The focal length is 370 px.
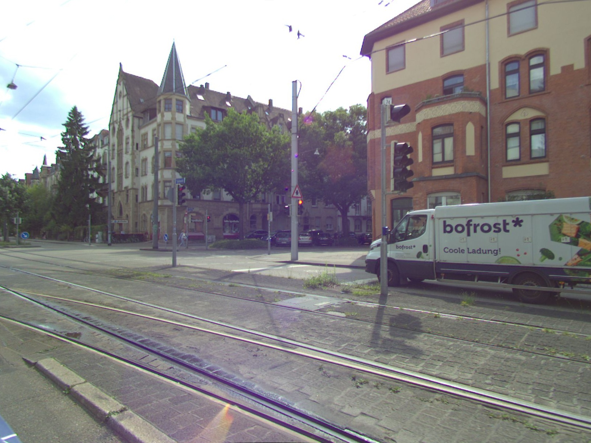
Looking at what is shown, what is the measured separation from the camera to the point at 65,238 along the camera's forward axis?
185 feet

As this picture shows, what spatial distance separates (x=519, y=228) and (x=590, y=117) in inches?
567

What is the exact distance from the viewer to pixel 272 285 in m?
10.8

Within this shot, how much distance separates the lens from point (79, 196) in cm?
5545

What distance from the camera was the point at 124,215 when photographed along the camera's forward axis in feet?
169

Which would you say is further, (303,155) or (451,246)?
(303,155)

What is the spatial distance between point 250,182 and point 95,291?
2615cm

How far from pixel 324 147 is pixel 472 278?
37613mm

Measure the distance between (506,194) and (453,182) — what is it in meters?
3.09

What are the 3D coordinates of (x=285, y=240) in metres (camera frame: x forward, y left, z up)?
(37.99, 1.11, -1.92)

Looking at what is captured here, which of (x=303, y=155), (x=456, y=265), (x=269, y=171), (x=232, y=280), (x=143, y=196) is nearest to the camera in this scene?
(x=456, y=265)

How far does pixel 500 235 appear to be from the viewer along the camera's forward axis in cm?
889

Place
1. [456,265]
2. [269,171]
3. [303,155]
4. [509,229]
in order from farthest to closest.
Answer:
[303,155]
[269,171]
[456,265]
[509,229]

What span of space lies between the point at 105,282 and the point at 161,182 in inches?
1365

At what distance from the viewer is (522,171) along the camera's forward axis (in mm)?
20267

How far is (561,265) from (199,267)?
46.0 feet

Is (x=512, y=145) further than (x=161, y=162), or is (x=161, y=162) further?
(x=161, y=162)

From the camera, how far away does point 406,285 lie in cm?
1051

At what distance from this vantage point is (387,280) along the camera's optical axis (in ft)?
35.6

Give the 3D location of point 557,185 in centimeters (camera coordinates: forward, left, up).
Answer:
(1926, -1301, 172)

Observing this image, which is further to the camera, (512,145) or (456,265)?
(512,145)

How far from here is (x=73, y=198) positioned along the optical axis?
175 feet

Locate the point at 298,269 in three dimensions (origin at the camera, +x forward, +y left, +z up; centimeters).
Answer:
(1718, -11, -216)
